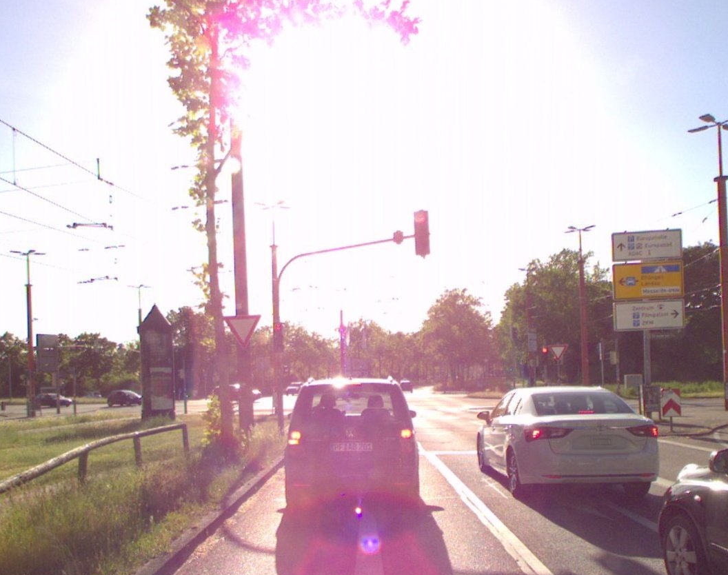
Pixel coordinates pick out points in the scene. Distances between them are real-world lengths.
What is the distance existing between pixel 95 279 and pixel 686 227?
770 inches

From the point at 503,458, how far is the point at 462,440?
837 centimetres

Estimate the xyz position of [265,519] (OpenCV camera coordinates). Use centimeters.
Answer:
(-118, 269, 755)

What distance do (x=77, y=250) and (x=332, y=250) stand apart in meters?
10.0

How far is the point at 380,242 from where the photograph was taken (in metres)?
17.9

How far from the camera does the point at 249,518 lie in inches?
291

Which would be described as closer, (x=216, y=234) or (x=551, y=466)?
(x=551, y=466)

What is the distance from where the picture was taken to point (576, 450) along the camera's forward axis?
26.7 ft

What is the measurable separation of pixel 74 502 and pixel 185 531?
1089 mm

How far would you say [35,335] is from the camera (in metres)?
53.0

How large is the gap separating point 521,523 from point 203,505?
11.9 ft

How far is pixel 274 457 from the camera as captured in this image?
12.6 m

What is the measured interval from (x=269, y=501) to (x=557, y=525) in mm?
3687

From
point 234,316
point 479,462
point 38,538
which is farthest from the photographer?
point 234,316

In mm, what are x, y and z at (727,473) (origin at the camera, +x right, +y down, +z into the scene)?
(2293, 1165, 4190)

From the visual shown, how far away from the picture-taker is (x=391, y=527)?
6.88 metres

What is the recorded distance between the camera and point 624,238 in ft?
75.2

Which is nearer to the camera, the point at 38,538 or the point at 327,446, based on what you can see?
the point at 38,538

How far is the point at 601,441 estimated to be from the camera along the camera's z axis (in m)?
8.11

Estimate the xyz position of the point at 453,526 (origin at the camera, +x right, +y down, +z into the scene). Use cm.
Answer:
(94, 251, 689)

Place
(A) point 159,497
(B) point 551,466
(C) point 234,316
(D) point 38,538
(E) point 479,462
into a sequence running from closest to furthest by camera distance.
(D) point 38,538 → (A) point 159,497 → (B) point 551,466 → (E) point 479,462 → (C) point 234,316

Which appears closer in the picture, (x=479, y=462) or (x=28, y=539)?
(x=28, y=539)

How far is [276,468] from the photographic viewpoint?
11480 millimetres
